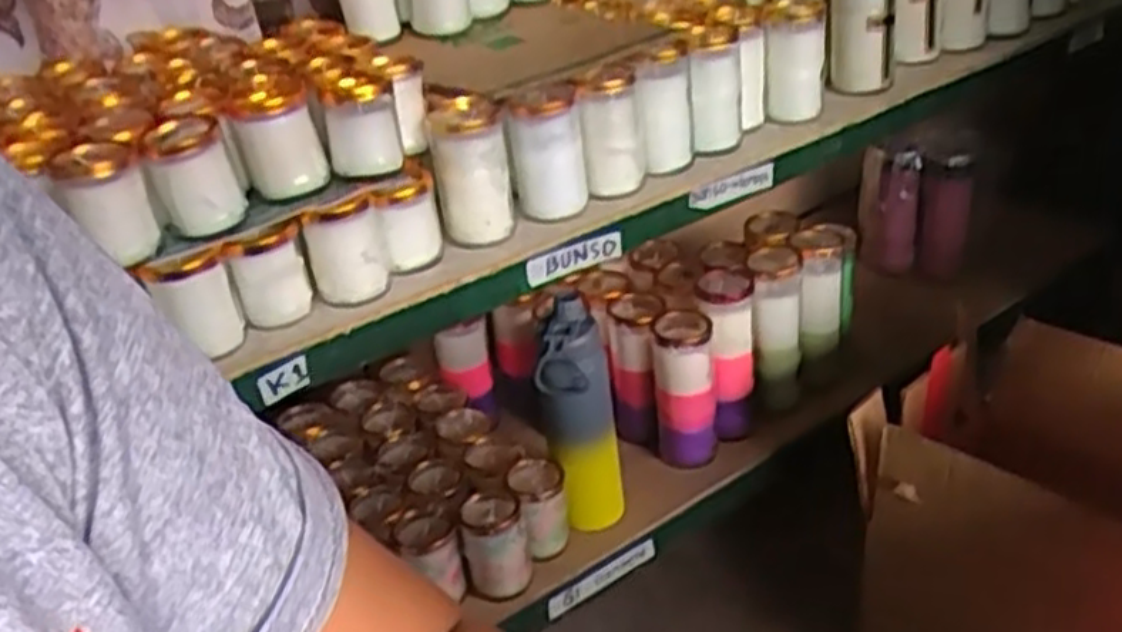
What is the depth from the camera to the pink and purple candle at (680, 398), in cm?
120.6
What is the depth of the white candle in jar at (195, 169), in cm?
74.6
